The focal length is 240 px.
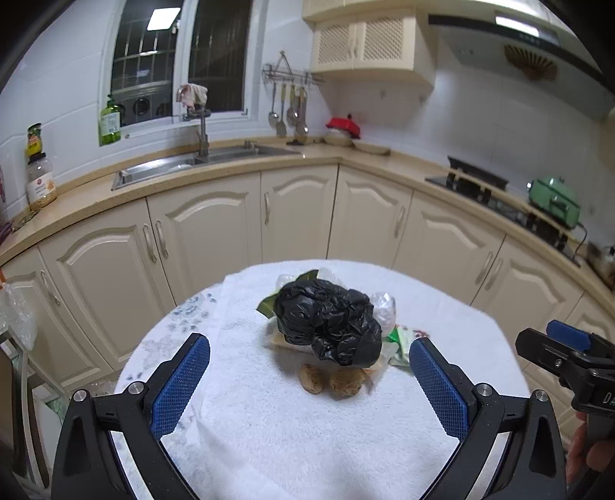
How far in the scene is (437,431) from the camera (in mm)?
219

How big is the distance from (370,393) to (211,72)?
1.661 m

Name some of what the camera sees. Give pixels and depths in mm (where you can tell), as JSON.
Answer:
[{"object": "white towel", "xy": [307, 430], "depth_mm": 227}, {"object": "green pot", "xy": [554, 200]}, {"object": "sink", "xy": [200, 164]}, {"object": "green-and-white snack packet", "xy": [402, 344], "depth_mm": 326}, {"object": "hob", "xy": [477, 180], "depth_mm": 808}, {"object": "clear bag", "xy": [15, 315]}]

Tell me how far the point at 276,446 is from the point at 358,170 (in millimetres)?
1191

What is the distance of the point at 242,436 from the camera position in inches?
8.36

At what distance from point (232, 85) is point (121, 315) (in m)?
1.411

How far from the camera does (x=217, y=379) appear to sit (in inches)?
10.62

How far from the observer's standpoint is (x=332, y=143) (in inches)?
61.44

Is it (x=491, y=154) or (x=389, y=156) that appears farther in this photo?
(x=389, y=156)

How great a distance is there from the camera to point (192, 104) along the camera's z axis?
89.5cm

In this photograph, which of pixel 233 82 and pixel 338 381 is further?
pixel 233 82

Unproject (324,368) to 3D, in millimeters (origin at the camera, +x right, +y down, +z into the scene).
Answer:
(21, 127, 296)

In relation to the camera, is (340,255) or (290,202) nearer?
(290,202)

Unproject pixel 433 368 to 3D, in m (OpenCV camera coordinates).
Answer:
(0.054, 0.043, 0.089)

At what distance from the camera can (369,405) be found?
0.840ft

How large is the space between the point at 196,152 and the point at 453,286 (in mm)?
1475

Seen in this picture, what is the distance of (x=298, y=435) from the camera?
22.2 cm

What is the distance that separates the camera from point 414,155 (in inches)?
52.55
